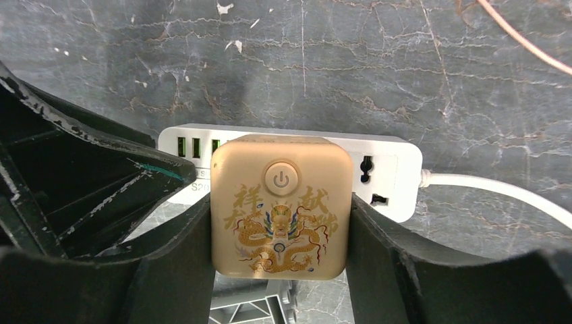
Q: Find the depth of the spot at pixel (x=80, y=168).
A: Approximately 0.116 m.
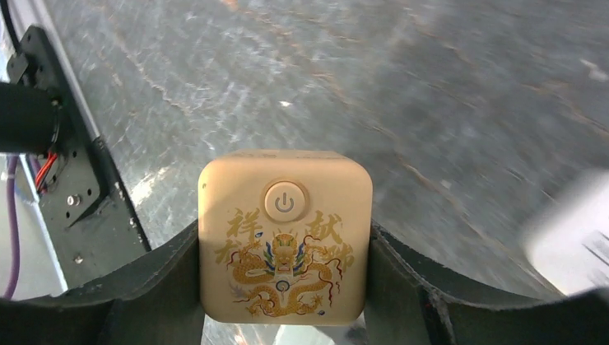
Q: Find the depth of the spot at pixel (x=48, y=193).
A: Approximately 0.331 m.
